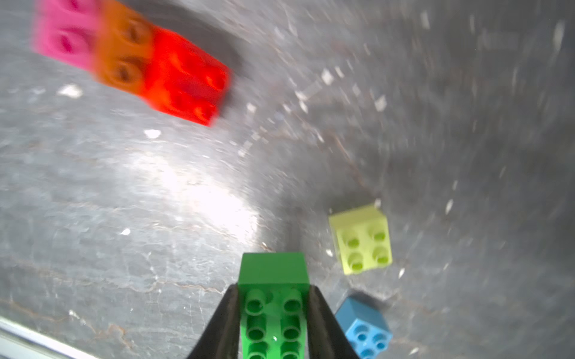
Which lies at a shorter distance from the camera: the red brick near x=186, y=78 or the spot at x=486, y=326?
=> It looks like the red brick near x=186, y=78 is nearer.
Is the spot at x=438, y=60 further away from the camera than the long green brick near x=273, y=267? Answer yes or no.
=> Yes.
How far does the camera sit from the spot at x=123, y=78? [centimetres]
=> I'd say 9.0 cm.
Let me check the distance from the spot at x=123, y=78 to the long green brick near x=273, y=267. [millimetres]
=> Roughly 105 mm in a straight line.
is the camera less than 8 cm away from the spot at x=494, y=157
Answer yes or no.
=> No.
